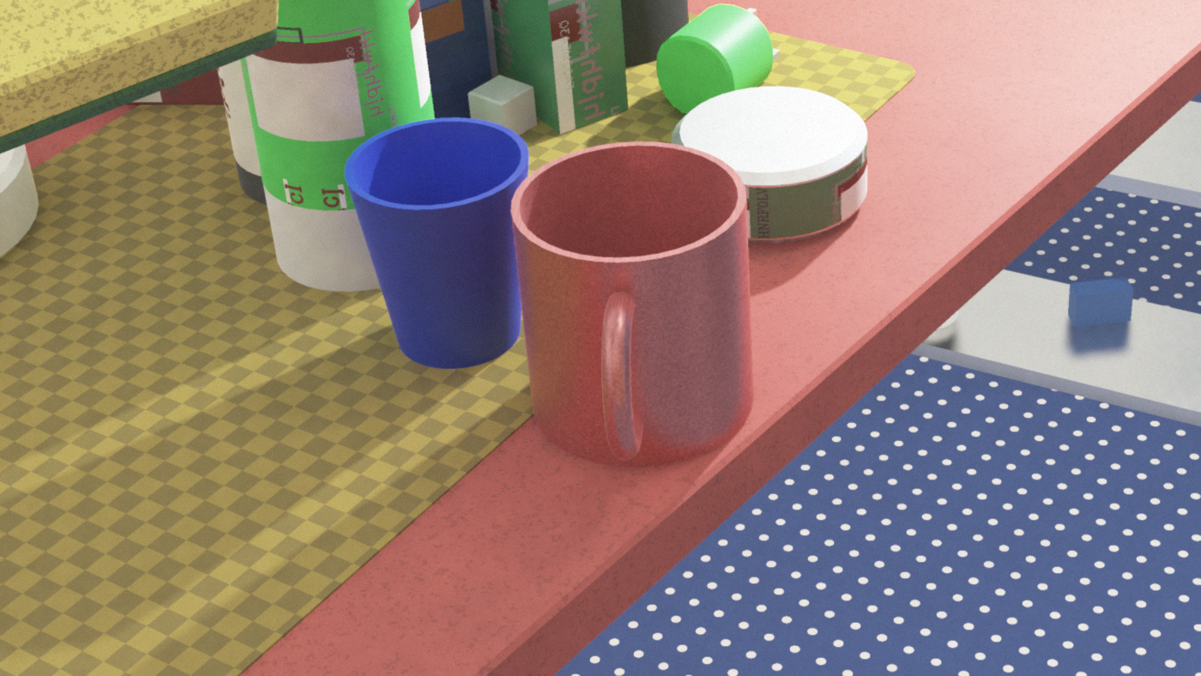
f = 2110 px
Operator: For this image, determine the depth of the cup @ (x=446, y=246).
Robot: around 0.800 m
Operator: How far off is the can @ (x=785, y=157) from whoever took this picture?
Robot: around 0.893 m
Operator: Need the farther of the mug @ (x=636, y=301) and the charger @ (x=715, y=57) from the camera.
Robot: the charger
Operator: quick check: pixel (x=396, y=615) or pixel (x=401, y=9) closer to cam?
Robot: pixel (x=396, y=615)
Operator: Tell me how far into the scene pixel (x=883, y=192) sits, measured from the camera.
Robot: around 0.933 m
